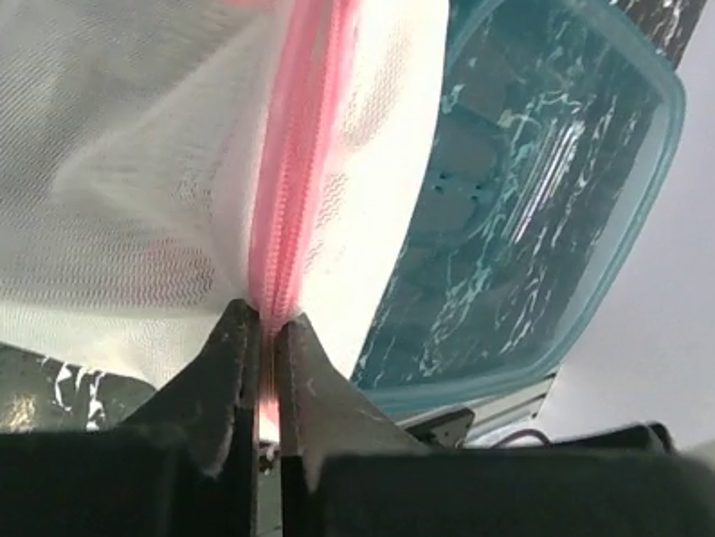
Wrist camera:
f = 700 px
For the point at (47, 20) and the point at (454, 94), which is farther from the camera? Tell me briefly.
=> The point at (454, 94).
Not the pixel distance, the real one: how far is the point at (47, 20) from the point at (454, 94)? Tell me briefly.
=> Best guess: 31.3 centimetres.
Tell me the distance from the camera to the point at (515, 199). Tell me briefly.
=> Somewhere near 58.5 centimetres.
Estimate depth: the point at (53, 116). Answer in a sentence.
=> The camera is 16.9 centimetres from the point at (53, 116).
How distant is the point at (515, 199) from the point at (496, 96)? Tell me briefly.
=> 11.9 centimetres
